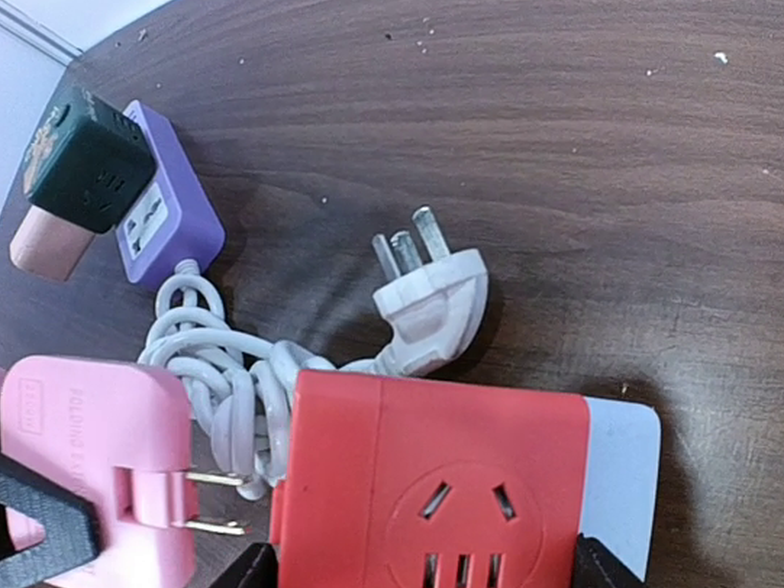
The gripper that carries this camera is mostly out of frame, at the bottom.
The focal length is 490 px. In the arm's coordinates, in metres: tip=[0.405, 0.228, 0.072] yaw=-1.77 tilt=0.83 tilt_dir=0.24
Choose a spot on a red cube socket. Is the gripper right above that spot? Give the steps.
Red cube socket: at (429, 498)
Spot straight below the gripper: (424, 571)
Gap right in the picture ≈ 0.007 m
Gap up in the picture ≈ 0.017 m
Picture right, in the arm's axes = (cos(yaw), sin(yaw)) = (cos(-1.77), sin(-1.77)) = (-0.198, -0.980)
Picture up, in the arm's axes = (-sin(yaw), cos(yaw)) = (0.980, -0.198)
Move = gap right × picture right + gap up × picture up = 0.007 × (-0.198, -0.980) + 0.017 × (0.980, -0.198) = (0.015, -0.010) m
Target = tip + move = (0.405, 0.228) + (0.015, -0.010) = (0.420, 0.218) m
Distance to move = √(0.015² + (-0.010)²) = 0.018 m
Lined up (within 0.02 m)? 0.018 < 0.02, so yes
